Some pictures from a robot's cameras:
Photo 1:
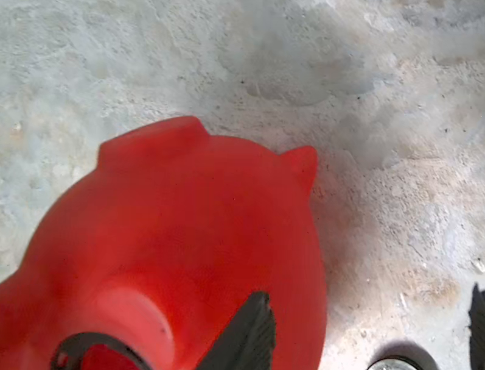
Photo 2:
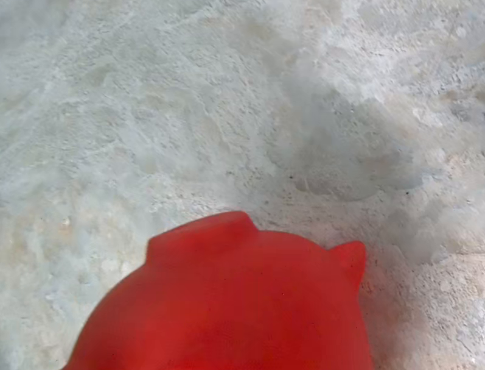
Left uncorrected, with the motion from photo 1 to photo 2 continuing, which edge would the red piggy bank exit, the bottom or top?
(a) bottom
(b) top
(a)
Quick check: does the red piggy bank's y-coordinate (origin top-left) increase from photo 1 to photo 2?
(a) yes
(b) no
(a)
